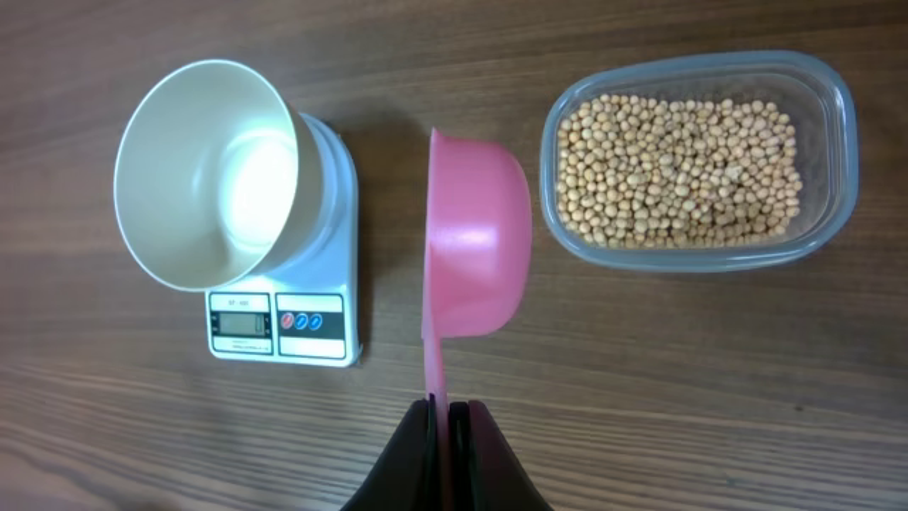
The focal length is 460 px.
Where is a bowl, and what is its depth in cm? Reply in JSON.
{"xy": [786, 78], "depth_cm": 25.1}
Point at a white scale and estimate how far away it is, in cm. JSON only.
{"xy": [281, 314], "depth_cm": 39.8}
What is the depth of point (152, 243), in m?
0.357
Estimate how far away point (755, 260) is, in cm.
24.5
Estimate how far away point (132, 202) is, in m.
0.358
